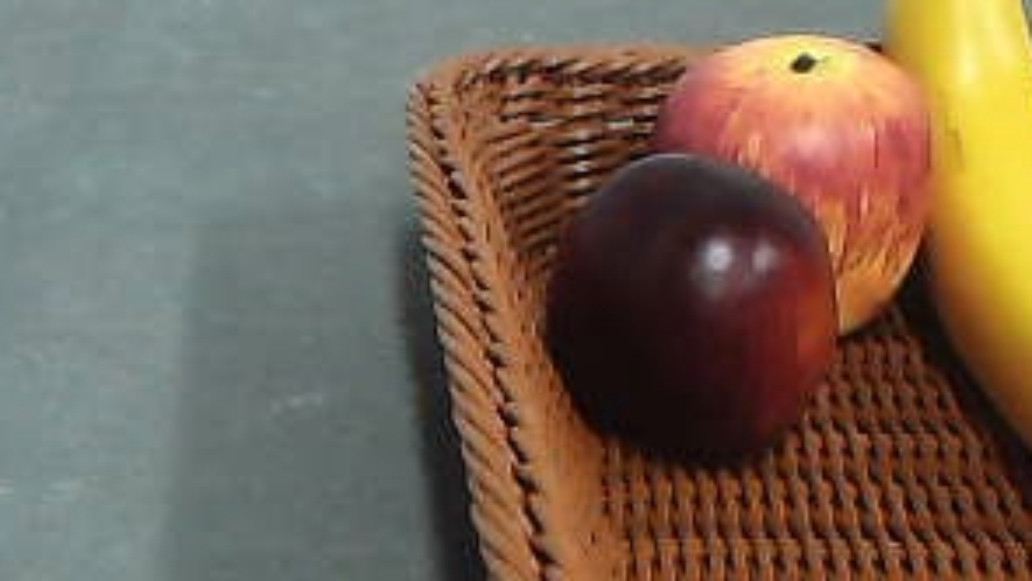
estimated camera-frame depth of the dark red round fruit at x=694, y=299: 33.1cm
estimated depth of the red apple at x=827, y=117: 36.9cm
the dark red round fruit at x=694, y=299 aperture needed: 6.2cm
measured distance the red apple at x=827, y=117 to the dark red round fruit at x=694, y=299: 7.1cm
